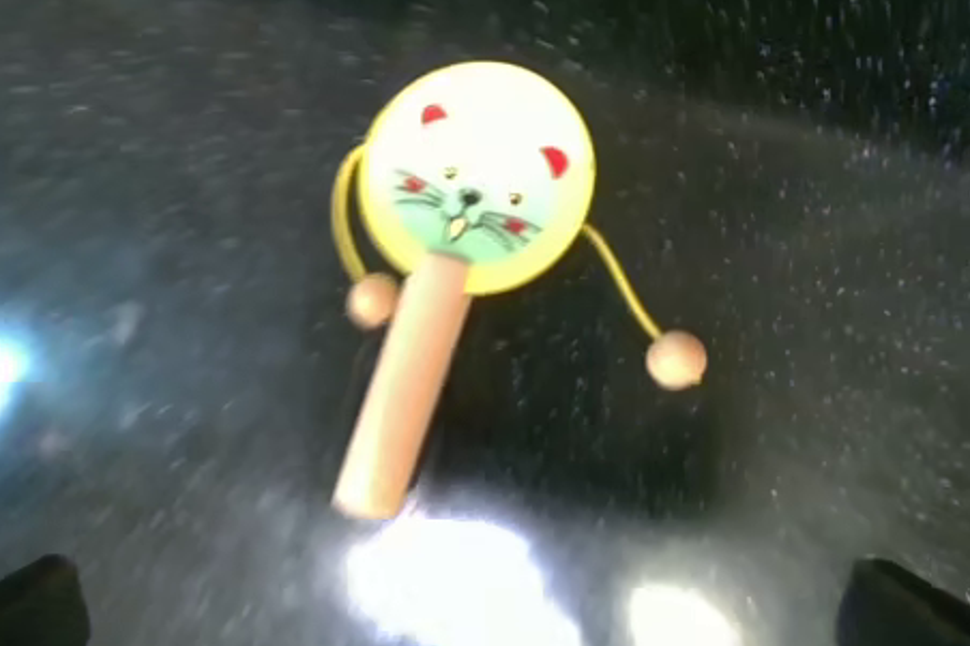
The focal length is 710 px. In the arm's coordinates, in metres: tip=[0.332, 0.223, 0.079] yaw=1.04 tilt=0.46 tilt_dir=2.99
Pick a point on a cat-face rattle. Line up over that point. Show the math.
Cat-face rattle: at (460, 207)
Where the gripper would land: (468, 496)
Error right in the image: about -0.002 m
Error up in the image: about 0.063 m
Image right, in the arm's axes = (cos(yaw), sin(yaw)) = (cos(1.04), sin(1.04)) = (0.506, 0.862)
Image up, in the arm's axes = (-sin(yaw), cos(yaw)) = (-0.862, 0.506)
Move = error right * image right + error up * image up = -0.002 * (0.506, 0.862) + 0.063 * (-0.862, 0.506) = (-0.055, 0.030) m
Goal = tip + move = (0.332, 0.223) + (-0.055, 0.030) = (0.277, 0.253) m
Distance to move = sqrt((-0.055)^2 + 0.030^2) = 0.063 m
Lined up before the move (within 0.02 m)? 0.063 >= 0.02, so no
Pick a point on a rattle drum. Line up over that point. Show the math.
Rattle drum: at (449, 271)
Where the gripper would land: (468, 496)
Error right in the image: about -0.004 m
Error up in the image: about 0.050 m
Image right, in the arm's axes = (cos(yaw), sin(yaw)) = (cos(1.04), sin(1.04)) = (0.506, 0.862)
Image up, in the arm's axes = (-sin(yaw), cos(yaw)) = (-0.862, 0.506)
Move = error right * image right + error up * image up = -0.004 * (0.506, 0.862) + 0.050 * (-0.862, 0.506) = (-0.045, 0.022) m
Goal = tip + move = (0.332, 0.223) + (-0.045, 0.022) = (0.287, 0.245) m
Distance to move = sqrt((-0.045)^2 + 0.022^2) = 0.050 m
Lined up before the move (within 0.02 m)? 0.050 >= 0.02, so no
